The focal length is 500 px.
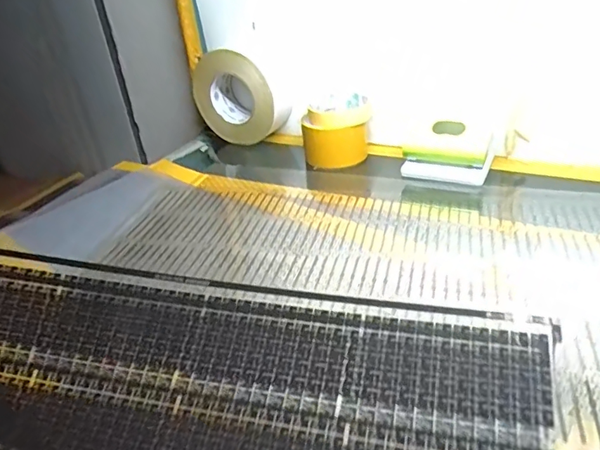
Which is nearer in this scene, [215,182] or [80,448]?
[80,448]

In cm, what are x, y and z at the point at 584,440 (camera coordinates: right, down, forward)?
(16.9, 12.8, 29.7)

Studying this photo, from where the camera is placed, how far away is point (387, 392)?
0.271 m

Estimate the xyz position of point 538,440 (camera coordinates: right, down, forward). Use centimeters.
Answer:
(11.5, 10.4, 24.1)

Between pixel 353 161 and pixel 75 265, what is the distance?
420 millimetres

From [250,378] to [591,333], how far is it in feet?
0.832

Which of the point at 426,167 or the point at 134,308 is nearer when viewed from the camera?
the point at 134,308

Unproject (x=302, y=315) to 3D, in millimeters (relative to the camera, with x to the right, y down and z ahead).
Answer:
(1, 56, 306)

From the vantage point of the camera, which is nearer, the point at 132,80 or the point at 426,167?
the point at 426,167

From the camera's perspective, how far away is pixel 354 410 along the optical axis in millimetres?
270

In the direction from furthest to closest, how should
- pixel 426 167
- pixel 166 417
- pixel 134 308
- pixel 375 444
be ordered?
pixel 426 167
pixel 134 308
pixel 166 417
pixel 375 444

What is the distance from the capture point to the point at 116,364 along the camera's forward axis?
316 mm

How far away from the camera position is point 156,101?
3.378ft

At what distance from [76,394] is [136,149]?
84.3 centimetres

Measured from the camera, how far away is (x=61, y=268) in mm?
342

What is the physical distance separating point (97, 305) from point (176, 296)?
0.055m

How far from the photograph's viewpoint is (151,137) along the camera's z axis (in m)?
1.070

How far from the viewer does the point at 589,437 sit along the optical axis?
0.980ft

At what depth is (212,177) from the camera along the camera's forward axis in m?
0.679

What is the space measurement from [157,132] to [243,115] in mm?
347

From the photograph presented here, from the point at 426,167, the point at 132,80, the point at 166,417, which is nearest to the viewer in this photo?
the point at 166,417

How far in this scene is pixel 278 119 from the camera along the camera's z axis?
76.6cm
